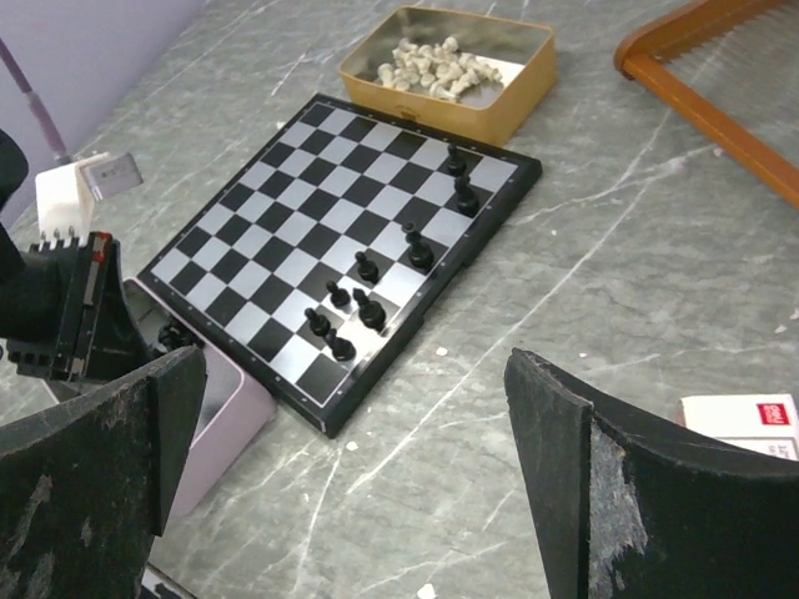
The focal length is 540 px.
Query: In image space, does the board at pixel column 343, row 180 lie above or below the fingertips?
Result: above
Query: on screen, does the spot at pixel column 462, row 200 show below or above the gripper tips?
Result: above
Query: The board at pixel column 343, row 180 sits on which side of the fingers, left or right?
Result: left
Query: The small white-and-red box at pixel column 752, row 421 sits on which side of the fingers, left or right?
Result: right
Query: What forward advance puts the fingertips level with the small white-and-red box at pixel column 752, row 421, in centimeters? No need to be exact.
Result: 5 cm
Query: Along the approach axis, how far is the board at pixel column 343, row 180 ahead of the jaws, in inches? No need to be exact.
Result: 13 in
